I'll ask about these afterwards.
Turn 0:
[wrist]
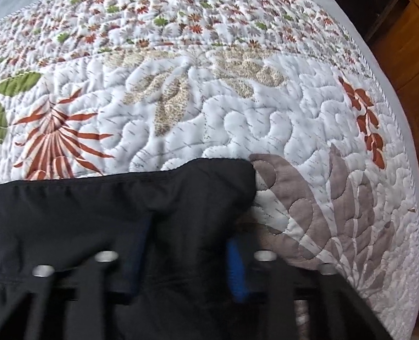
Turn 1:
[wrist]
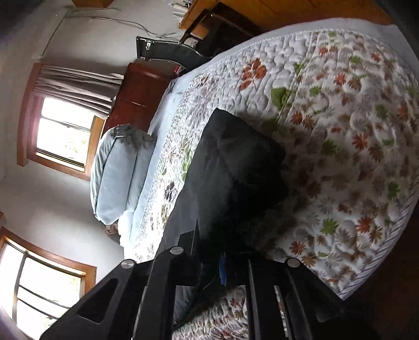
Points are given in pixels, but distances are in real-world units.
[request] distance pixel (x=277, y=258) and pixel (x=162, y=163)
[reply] 59 centimetres
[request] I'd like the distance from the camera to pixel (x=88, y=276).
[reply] 117 centimetres
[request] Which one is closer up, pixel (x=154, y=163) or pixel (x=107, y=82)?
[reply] pixel (x=154, y=163)
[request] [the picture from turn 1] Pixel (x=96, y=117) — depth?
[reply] 159 centimetres
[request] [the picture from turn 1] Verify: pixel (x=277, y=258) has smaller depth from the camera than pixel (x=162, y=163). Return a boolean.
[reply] true
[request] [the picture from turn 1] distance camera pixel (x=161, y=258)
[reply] 7 centimetres
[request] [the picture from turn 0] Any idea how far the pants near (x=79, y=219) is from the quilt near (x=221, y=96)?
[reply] 12 centimetres
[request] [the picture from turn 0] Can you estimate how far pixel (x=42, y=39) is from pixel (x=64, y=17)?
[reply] 4 centimetres
